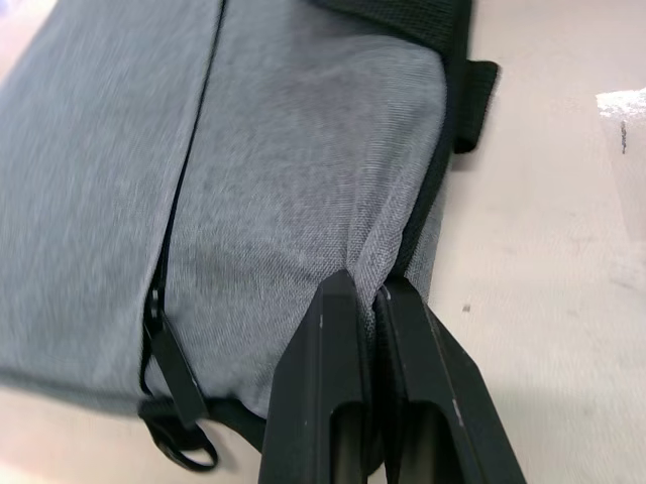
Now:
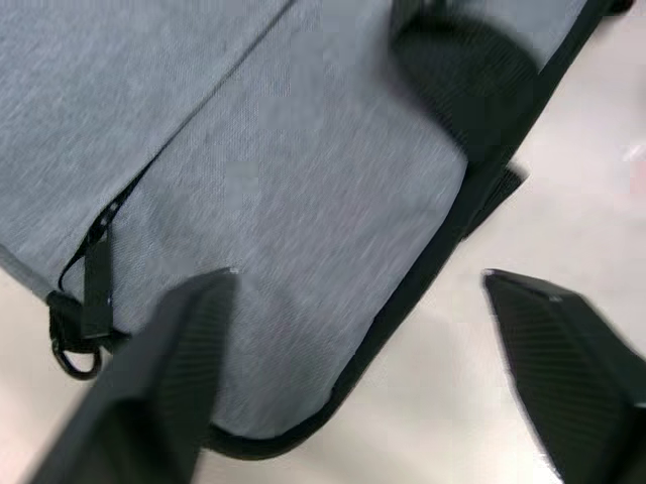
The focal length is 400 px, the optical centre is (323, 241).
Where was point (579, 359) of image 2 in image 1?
on the gripper
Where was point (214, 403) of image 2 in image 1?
on the gripper
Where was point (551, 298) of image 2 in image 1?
on the gripper
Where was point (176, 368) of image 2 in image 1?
on the gripper
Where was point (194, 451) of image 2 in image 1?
on the gripper
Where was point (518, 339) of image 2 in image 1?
on the gripper
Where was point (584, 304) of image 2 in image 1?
on the gripper
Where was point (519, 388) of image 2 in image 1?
on the gripper
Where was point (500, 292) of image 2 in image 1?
on the gripper
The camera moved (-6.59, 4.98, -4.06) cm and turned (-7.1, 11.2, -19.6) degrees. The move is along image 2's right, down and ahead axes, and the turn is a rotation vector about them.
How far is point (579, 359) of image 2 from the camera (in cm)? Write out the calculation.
Match in image 1: it moves with the camera, so can't triangulate
Depth ~ 6.6 cm
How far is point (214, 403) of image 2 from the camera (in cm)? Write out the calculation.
Match in image 1: it moves with the camera, so can't triangulate
Depth ~ 7.8 cm
